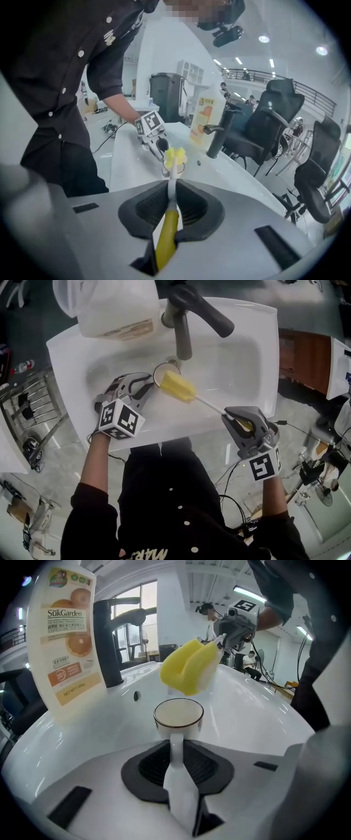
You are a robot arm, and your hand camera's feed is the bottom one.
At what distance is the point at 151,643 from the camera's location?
3.144 m

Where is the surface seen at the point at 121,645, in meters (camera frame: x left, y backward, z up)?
(2.827, -3.390, 2.847)

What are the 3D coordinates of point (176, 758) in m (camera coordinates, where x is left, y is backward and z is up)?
(-0.001, -0.096, -0.078)

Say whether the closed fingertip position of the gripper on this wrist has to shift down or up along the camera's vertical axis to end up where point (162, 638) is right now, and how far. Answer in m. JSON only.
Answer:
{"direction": "up", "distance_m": 2.599}

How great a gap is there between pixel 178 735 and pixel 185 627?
3781 millimetres

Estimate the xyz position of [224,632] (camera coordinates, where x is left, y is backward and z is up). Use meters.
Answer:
(-0.139, -0.176, 0.193)

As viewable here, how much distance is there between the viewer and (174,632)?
271.7 cm

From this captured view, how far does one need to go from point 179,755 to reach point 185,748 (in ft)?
0.047

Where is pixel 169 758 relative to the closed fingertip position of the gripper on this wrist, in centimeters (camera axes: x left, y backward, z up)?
(1.6, 1.3, -2.6)

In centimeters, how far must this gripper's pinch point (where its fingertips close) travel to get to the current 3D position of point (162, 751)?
3.4

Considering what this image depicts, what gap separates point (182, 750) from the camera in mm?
96

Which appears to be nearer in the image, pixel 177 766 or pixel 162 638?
pixel 177 766

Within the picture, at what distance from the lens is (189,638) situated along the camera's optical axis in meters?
2.751

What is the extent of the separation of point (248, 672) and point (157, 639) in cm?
362.0

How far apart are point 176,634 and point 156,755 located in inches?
148.03

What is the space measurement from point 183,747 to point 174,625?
3.867m

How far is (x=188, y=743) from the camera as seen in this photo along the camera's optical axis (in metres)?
0.092

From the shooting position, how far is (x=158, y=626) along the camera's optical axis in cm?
264.7

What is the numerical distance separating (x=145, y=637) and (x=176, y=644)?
6.044 feet

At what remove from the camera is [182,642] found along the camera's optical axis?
2888 mm

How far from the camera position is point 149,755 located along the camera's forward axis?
0.230 ft

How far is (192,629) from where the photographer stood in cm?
256.2
